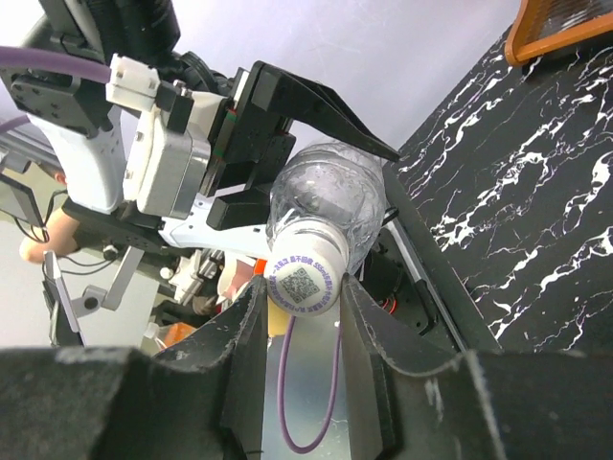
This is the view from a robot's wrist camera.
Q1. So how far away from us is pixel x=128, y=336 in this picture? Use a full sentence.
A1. From where the picture was taken, pixel x=128, y=336 is about 230.3 cm away.

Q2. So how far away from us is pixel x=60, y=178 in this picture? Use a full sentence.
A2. From where the picture was taken, pixel x=60, y=178 is about 68.1 cm away.

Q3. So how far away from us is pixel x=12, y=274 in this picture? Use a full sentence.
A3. From where the picture was taken, pixel x=12, y=274 is about 218.9 cm away.

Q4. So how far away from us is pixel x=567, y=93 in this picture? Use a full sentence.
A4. From where the picture was taken, pixel x=567, y=93 is about 43.1 cm away.

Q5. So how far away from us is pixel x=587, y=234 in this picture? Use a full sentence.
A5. From where the picture was taken, pixel x=587, y=234 is about 34.5 cm away.

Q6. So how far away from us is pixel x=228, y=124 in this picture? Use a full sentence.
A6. From where the picture was taken, pixel x=228, y=124 is about 21.4 cm away.

